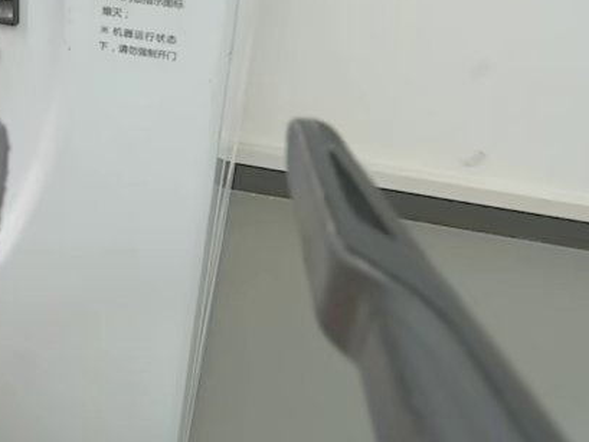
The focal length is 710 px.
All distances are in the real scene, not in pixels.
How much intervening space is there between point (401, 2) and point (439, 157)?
0.217m

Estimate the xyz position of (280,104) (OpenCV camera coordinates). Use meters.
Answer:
(-0.018, -0.153, 0.942)

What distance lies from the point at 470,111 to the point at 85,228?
717 mm

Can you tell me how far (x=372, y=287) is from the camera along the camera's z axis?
89 mm

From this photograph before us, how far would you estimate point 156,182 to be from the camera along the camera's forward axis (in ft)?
0.948

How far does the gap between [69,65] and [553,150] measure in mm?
813

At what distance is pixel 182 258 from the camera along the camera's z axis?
1.028 ft

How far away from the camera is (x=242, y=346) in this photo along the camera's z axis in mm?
805

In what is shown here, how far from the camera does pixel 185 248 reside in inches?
12.18

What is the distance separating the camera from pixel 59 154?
11.12 inches

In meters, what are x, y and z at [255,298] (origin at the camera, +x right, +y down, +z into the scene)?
(-0.048, 0.089, 0.867)

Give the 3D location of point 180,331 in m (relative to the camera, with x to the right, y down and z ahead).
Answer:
(-0.053, 0.051, 0.340)

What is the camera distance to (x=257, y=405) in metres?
0.748

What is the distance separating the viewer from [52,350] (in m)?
0.354

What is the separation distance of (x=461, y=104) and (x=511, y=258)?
0.218 meters

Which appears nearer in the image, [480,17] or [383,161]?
[480,17]

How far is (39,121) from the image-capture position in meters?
0.285

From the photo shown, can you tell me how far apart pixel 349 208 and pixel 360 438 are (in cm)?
68.0

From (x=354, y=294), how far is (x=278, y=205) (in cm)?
93.0
